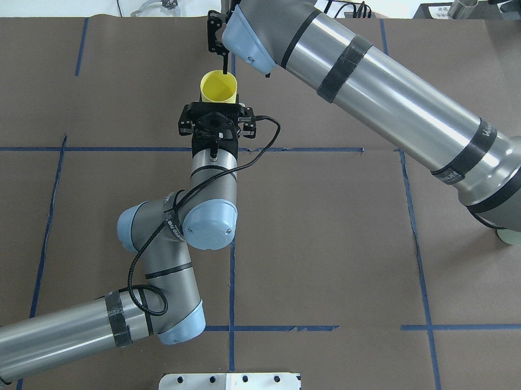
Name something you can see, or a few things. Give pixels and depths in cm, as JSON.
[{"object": "silver metal cup", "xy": [459, 9], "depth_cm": 107.7}]
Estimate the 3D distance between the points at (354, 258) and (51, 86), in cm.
84.0
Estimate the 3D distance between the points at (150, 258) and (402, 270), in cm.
52.9
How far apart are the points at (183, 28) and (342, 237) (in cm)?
68.8
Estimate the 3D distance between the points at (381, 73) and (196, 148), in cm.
31.2
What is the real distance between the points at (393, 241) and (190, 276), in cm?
47.1
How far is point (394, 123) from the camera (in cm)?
41.7
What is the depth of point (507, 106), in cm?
94.2
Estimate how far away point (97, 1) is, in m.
1.195
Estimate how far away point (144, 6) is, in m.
1.191
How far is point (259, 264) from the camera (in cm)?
80.1
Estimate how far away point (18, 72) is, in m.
0.972
